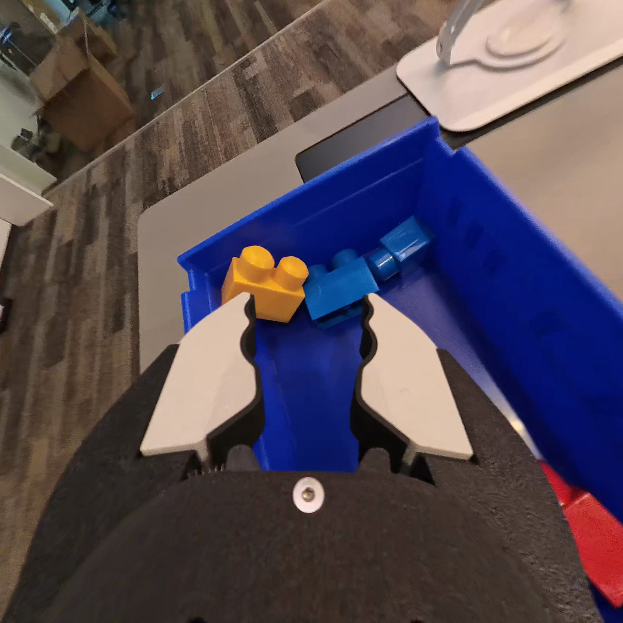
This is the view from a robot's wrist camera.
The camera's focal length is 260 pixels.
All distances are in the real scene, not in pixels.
How far apart, point to point, are the spot at pixel (x=598, y=457) and the spot at pixel (x=5, y=53)?
Roughly 15.9 ft in a straight line.
closer one? the spot at pixel (x=13, y=413) / the spot at pixel (x=5, y=53)
The spot at pixel (x=13, y=413) is closer.
Could you tell me how far apart the spot at pixel (x=143, y=123) and the spot at pixel (x=409, y=139) really are?
roughly 9.5 ft
Tell me the distance from the camera to the spot at pixel (x=409, y=139).
About 0.6 ft from the camera.
is the spot at pixel (x=569, y=163) more distant from the lens than the spot at pixel (x=598, y=457)
yes
In three-dimensional space, how far apart are the spot at pixel (x=168, y=180) and the spot at pixel (x=13, y=413)?
They're about 5.5 ft apart.
is the spot at pixel (x=143, y=123) further away than 4 ft from cam
yes
Is the spot at pixel (x=168, y=180) less than 11 ft away from where the picture was taken?
yes
